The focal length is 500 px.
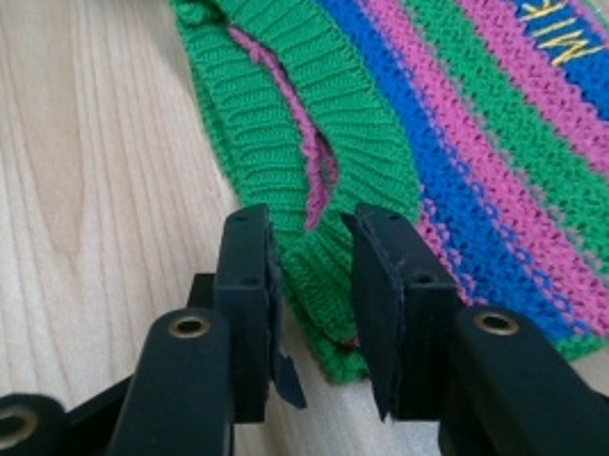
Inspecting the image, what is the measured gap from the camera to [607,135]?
5.35 inches

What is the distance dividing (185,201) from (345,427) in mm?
67

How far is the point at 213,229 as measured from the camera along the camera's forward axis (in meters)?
0.126

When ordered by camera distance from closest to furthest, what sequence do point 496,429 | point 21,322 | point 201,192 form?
point 496,429
point 21,322
point 201,192

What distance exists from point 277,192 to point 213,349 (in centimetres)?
5.7

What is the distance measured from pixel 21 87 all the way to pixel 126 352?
0.082 m

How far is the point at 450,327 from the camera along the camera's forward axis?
71mm

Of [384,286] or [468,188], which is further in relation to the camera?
[468,188]

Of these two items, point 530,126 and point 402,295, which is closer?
point 402,295

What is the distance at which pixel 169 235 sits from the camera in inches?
4.83

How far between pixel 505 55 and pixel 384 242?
0.340 ft

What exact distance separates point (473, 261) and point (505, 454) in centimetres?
5.6

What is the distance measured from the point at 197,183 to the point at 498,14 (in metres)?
0.111

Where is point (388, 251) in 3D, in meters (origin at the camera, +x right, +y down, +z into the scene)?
(0.013, 0.004, 0.079)

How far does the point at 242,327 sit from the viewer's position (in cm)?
7.1

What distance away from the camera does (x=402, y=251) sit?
0.260ft

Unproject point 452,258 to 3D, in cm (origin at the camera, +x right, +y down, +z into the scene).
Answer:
(3.1, 0.6, 10.9)

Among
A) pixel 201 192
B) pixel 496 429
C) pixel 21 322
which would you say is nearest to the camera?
pixel 496 429

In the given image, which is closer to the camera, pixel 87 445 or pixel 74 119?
pixel 87 445

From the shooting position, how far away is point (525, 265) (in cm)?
10.5

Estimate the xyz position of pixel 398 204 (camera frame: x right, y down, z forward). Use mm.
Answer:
(20, -5, 111)

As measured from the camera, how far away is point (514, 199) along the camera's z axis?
132mm

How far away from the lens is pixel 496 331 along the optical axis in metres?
0.067
